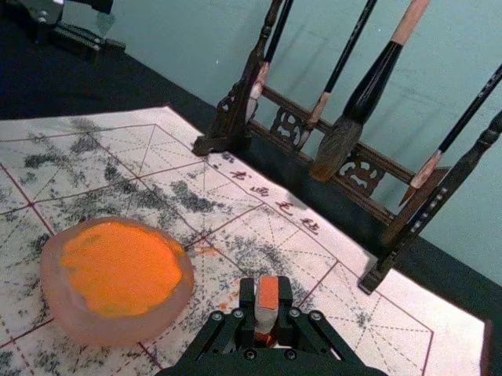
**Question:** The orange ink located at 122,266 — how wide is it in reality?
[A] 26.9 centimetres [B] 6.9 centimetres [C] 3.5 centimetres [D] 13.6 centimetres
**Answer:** B

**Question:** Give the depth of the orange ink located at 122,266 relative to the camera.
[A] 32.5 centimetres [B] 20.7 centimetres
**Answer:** B

